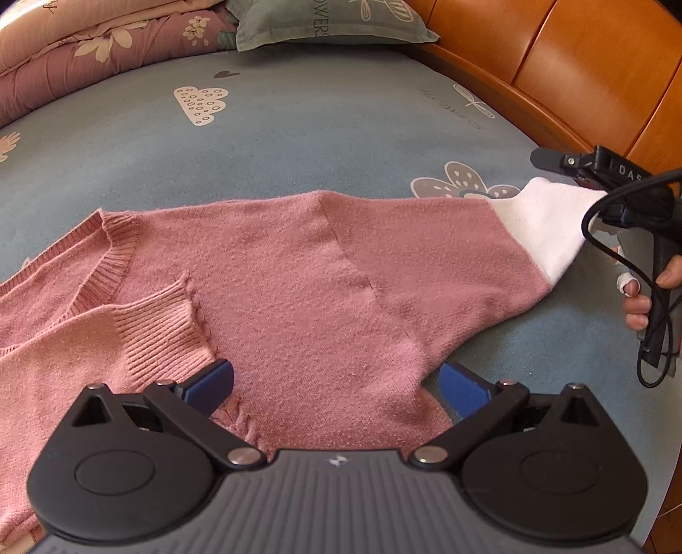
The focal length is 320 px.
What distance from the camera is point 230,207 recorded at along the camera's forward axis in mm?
229

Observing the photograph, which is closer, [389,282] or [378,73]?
[389,282]

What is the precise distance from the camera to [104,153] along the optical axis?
25.5cm

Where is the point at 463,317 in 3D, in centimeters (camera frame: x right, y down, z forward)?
(8.7, 2.0, 20.6)

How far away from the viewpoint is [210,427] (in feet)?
0.232

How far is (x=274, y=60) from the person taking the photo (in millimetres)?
444

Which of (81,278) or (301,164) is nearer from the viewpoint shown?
(81,278)

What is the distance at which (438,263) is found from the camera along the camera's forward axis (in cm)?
24.2

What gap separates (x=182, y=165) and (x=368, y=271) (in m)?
0.201

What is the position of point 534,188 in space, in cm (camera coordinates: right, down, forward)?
(22.8, -11.5, 30.5)

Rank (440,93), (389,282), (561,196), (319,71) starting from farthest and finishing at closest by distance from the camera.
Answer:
(440,93), (319,71), (561,196), (389,282)

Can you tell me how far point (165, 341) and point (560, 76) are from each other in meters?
0.684

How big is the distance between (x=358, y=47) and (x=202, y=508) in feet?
2.531

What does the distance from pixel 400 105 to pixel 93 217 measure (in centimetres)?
42.1

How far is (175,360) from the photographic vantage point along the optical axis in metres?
0.157

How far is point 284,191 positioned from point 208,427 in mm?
224

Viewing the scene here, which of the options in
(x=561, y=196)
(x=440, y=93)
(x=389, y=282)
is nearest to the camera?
(x=389, y=282)

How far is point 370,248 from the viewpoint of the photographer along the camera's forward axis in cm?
23.4

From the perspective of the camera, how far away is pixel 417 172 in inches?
12.59

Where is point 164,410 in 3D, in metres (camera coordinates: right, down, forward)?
(-0.048, 0.034, 0.075)

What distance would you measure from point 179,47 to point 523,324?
0.686 meters

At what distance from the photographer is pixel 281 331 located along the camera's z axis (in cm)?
18.3

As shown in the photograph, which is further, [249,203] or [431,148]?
[431,148]
